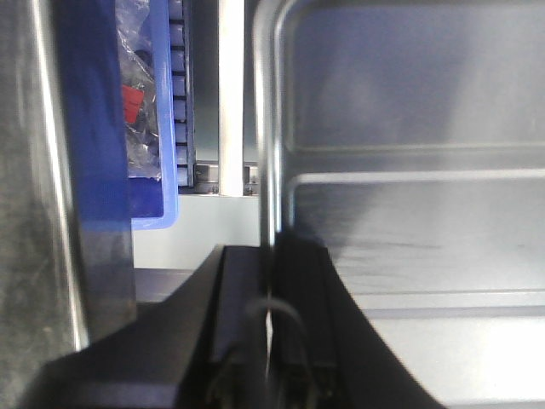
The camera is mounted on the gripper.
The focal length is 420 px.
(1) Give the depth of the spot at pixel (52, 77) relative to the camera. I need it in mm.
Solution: Estimated at 87 mm.
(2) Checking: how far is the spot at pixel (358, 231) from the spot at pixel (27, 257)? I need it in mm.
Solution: Looks like 86 mm.
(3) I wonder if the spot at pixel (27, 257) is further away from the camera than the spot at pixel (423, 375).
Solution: No.
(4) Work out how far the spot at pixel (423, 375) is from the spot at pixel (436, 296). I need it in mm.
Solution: Close to 31 mm.
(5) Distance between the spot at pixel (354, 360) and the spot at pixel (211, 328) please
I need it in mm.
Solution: Somewhere around 26 mm.
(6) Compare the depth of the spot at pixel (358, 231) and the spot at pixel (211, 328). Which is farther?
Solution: The spot at pixel (358, 231) is more distant.
